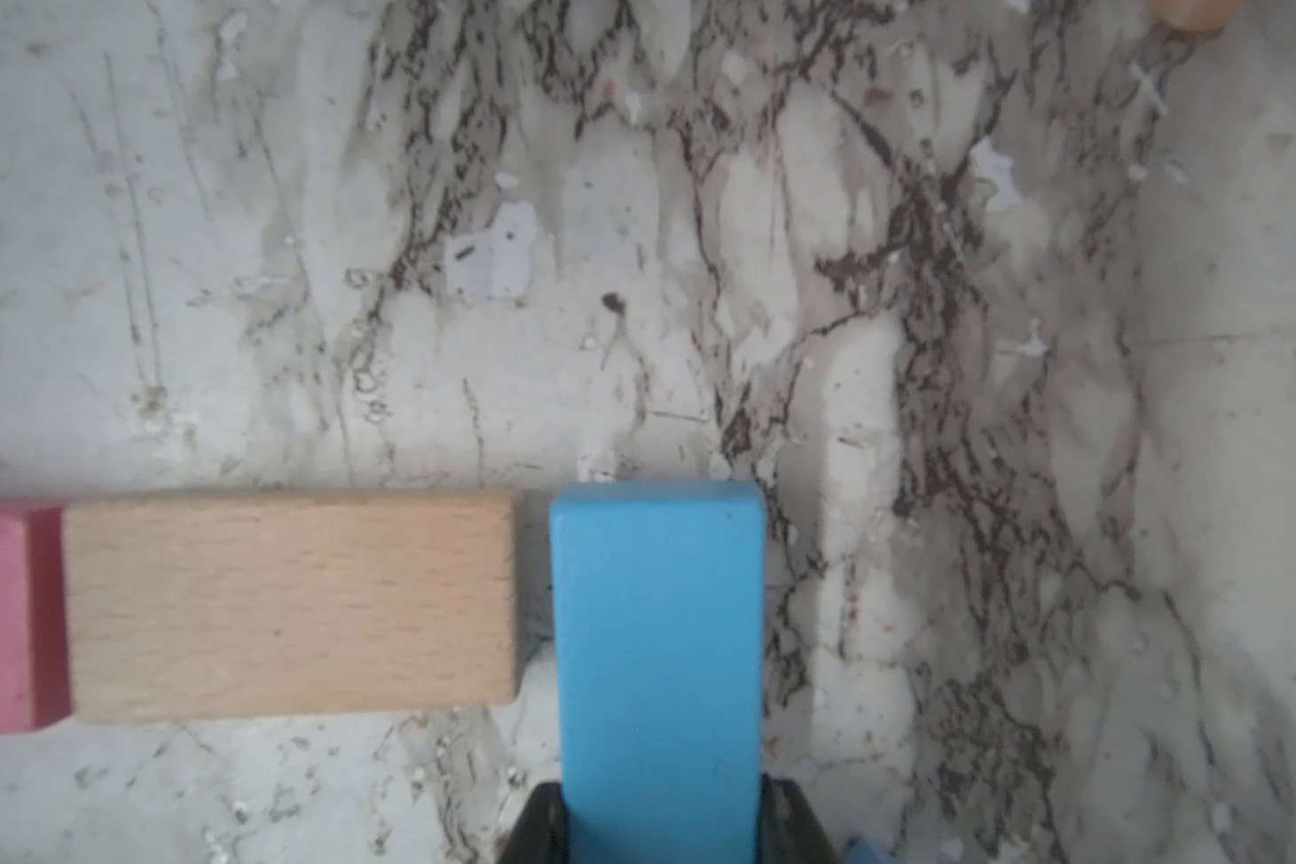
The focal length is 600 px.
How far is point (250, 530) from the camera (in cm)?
8.3
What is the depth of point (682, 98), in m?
0.101
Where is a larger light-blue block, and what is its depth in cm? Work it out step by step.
Pixel: (655, 546)
Endpoints: (560, 695), (761, 695)
Span in the image = 761 − 560 = 201 px
True span ≈ 2.9 cm
Depth = focal length × true span ÷ span in the image = 600 × 2.9 ÷ 201 = 8.7 cm
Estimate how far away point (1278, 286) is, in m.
0.117
